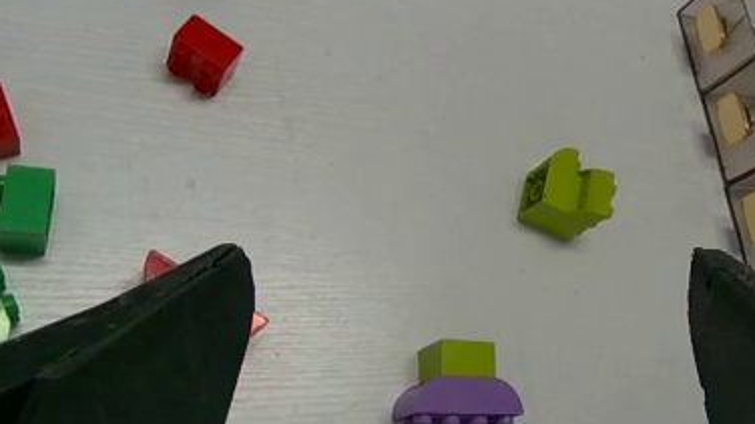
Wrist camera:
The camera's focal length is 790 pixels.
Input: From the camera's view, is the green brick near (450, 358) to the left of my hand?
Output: yes
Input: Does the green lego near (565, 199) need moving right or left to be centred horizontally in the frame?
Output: left
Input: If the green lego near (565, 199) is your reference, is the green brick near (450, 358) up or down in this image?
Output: down
